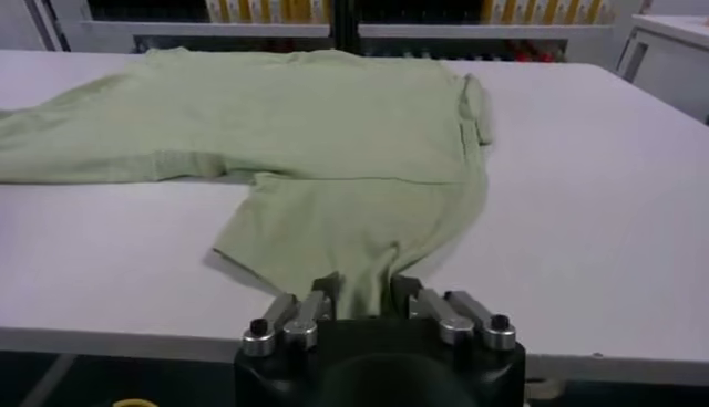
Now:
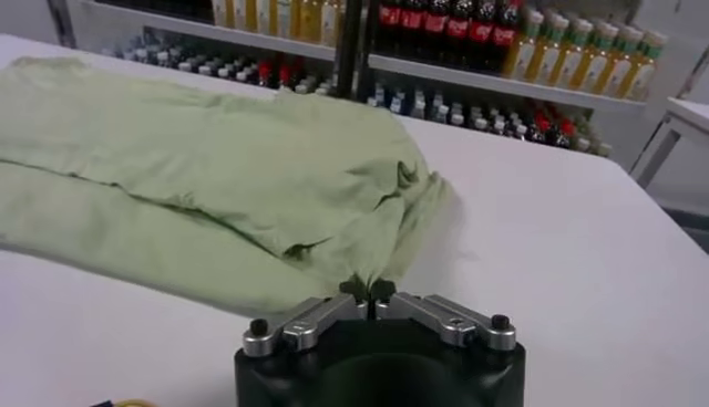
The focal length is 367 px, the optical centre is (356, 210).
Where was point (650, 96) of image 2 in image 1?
[616, 18]
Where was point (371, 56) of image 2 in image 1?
[360, 27]
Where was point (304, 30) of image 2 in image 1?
[294, 12]
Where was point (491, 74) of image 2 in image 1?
[471, 23]
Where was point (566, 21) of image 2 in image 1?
out of view
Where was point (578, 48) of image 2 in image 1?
out of view
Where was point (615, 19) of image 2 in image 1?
out of view
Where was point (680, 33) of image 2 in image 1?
out of view
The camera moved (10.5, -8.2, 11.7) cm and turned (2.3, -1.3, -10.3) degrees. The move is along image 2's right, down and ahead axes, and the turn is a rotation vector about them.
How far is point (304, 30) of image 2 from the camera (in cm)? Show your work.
Same point in image 1: (294, 12)
Lens distortion: small
With the camera's turn undone = (294, 12) rotated by (-2.3, 1.3, 10.3) degrees = (338, 24)
Disparity in x = 338 − 304 = 34 px
Pixels from centre = 338 − 356 = -18 px
Depth = (focal length × move right − pixels from centre × move ahead) / disparity = (367 × 10.5 − (-18) × 11.7) / 34 = (3853.5 − (-210.6)) / 34 = 4064.1 / 34 = 119.5 cm
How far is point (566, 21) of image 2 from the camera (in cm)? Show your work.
Same point in image 1: out of view, so can't triangulate
Estimated depth ≈ 106.3 cm
